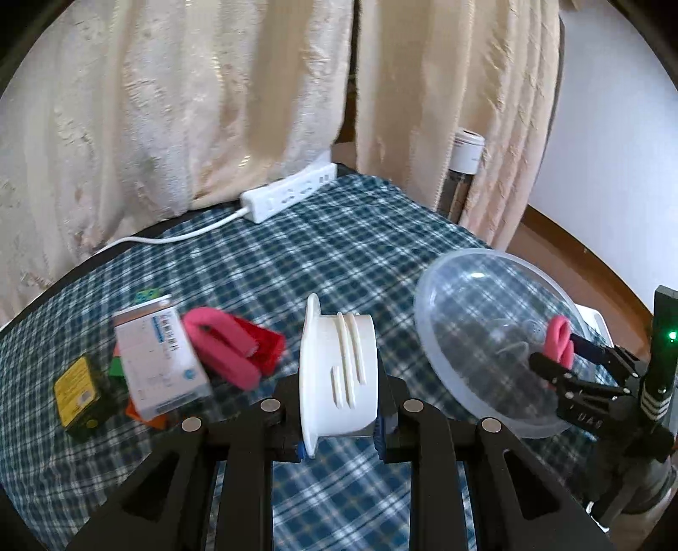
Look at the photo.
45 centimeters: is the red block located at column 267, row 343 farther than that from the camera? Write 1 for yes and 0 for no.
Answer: 0
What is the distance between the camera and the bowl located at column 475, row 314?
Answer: 25.8 centimeters
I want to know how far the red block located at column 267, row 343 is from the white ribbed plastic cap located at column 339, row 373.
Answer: 13.5 centimeters
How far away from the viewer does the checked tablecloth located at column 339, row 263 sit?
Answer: 30.5 centimeters
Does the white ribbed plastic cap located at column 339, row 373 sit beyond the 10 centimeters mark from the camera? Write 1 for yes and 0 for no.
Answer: 0
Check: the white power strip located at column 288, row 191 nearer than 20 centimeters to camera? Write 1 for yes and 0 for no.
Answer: 0
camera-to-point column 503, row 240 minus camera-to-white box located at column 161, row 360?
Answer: 111.4 centimeters
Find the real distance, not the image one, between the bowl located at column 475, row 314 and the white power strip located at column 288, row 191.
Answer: 31.4 centimeters
